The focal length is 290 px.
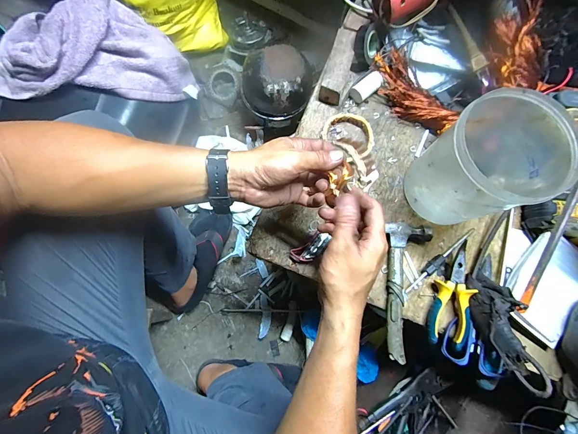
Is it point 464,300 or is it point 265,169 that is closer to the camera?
point 265,169

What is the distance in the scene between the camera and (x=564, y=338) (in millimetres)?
431

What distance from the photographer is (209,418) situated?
0.425m

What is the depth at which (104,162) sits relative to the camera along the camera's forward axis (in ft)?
0.992

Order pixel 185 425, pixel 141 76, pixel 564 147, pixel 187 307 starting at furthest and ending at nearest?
pixel 187 307
pixel 141 76
pixel 185 425
pixel 564 147

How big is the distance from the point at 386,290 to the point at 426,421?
16.64 inches

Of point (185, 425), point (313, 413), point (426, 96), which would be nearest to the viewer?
point (313, 413)

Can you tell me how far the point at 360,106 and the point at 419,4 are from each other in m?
0.170

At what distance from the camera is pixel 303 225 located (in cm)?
48.4

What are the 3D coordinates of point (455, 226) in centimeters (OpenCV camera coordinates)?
(27.7, 1.6, 48.6)

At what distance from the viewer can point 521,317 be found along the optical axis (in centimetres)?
43.6

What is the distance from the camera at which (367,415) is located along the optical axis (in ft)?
1.961

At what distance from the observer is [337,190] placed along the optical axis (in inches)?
13.91

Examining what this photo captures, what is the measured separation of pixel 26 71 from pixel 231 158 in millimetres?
447

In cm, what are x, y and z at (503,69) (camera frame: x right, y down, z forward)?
(32.2, -22.1, 44.0)

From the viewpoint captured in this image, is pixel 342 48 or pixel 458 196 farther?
pixel 342 48

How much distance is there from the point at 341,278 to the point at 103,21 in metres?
0.619

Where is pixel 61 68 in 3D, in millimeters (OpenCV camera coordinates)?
(-389, -254, 501)

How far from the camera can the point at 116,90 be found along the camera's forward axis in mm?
535

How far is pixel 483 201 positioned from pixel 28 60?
71.1 cm

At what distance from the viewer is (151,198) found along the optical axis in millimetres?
331

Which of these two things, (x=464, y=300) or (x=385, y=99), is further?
(x=385, y=99)

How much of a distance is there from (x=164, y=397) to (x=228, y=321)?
12.35 inches
